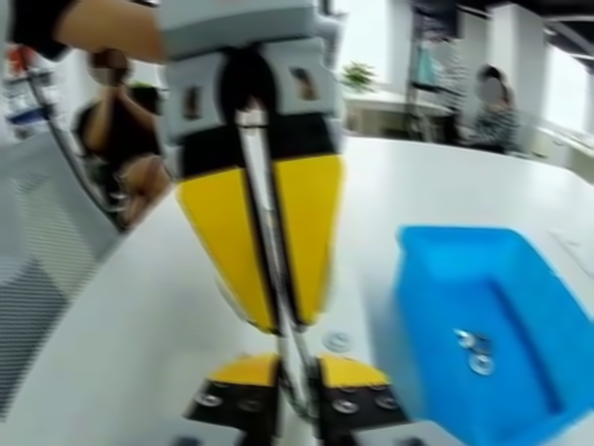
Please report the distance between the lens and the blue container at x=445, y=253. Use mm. 197 mm
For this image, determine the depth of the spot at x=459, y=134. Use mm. 1964 mm
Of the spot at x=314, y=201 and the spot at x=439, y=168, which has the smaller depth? the spot at x=314, y=201
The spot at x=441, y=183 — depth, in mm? 415 mm
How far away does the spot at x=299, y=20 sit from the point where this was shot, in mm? 109 mm
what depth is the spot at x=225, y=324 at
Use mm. 181 mm
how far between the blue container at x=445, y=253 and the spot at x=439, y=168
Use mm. 351 mm
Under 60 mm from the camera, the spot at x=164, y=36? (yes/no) no
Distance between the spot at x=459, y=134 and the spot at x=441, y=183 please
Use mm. 2027 mm
